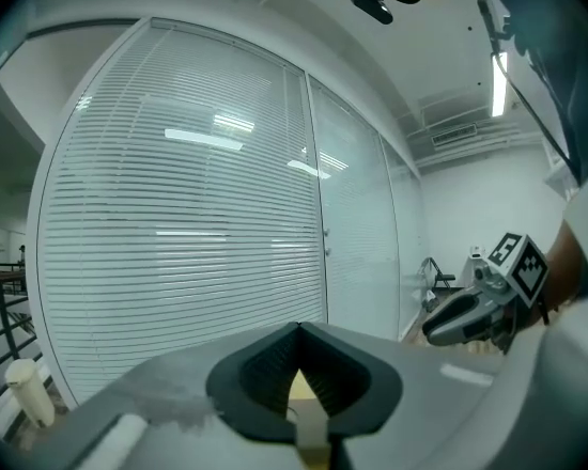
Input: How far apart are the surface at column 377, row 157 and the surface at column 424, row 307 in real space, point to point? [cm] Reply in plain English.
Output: Between the surface at column 377, row 157 and the surface at column 424, row 307, the distance is 243.7cm.
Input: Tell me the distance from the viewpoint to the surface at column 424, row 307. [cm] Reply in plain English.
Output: In this image, the depth of the surface at column 424, row 307 is roughly 208.0cm.
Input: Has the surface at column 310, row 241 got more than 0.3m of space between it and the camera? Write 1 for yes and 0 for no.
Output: 1
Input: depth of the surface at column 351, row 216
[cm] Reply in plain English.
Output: The depth of the surface at column 351, row 216 is 95.8cm.
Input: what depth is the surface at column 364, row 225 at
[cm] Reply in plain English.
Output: The surface at column 364, row 225 has a depth from the camera of 104.5cm.
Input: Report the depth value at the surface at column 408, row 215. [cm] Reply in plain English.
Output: The camera sees the surface at column 408, row 215 at a depth of 182.6cm.
